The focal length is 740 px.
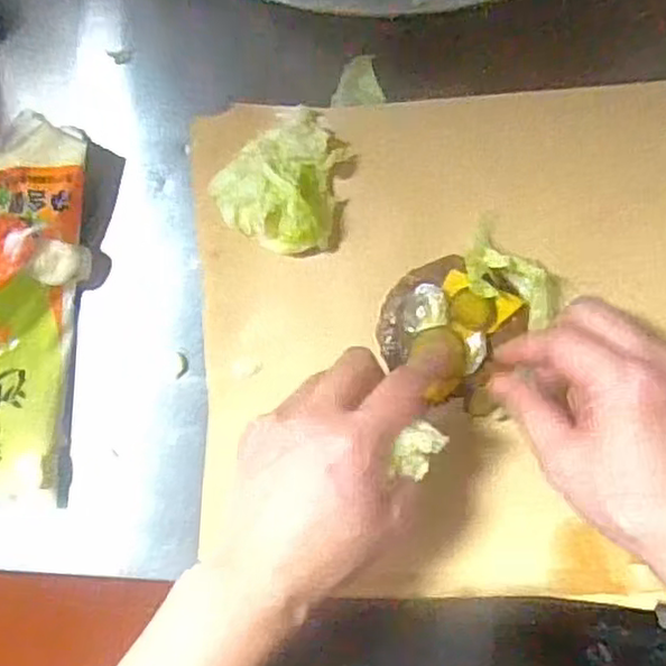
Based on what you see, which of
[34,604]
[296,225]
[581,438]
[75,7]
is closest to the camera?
[581,438]

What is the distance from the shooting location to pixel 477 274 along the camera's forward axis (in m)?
0.45

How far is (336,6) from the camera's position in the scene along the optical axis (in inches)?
14.58

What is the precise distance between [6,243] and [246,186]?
15.0cm

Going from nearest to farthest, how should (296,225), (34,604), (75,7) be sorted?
1. (296,225)
2. (75,7)
3. (34,604)

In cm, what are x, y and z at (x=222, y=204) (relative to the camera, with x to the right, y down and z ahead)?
(-6.8, -7.9, 46.1)

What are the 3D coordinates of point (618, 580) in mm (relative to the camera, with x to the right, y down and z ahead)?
(186, 161, 484)

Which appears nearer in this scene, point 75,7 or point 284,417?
point 284,417

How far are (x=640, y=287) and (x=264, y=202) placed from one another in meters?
0.24

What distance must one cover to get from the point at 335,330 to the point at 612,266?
178mm

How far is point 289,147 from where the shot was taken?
0.45 m

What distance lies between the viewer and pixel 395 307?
456mm

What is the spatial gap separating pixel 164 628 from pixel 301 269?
22.7 centimetres

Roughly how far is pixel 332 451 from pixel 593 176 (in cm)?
24.4

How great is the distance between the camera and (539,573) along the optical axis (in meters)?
0.48

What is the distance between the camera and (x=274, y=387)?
48.1cm

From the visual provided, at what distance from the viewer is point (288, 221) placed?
44.9cm

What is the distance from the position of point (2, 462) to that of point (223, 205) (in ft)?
0.72

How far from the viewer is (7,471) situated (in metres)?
0.48

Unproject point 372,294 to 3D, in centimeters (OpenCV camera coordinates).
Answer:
(2.6, -2.5, 48.1)

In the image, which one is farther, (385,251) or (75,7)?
(75,7)

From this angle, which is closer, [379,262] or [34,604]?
[379,262]

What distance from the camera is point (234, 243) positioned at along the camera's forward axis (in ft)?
1.59
